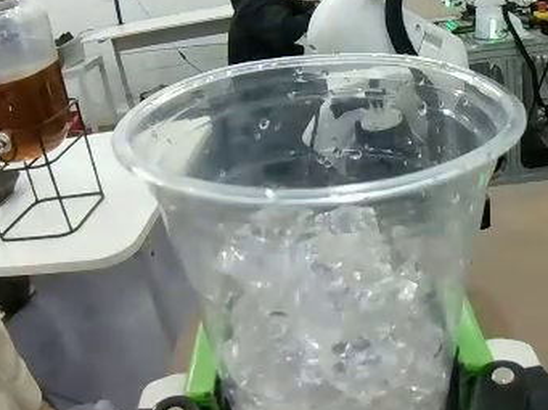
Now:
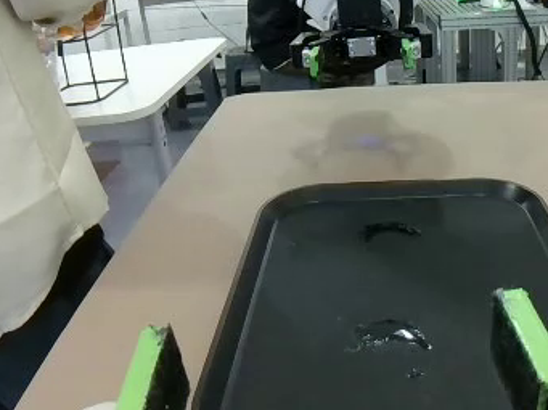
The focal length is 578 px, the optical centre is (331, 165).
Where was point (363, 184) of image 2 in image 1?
hidden
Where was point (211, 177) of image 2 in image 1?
hidden
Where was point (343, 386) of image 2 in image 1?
out of view
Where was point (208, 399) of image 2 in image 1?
out of view
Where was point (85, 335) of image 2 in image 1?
out of view
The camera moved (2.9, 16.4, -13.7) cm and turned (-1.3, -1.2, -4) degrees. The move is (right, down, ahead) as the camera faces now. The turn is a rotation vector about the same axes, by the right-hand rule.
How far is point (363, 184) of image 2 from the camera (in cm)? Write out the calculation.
Match in image 1: hidden, so can't triangulate
Estimated depth ≈ 57.6 cm
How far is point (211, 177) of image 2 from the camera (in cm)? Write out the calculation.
Match in image 1: hidden, so can't triangulate
Estimated depth ≈ 65.1 cm
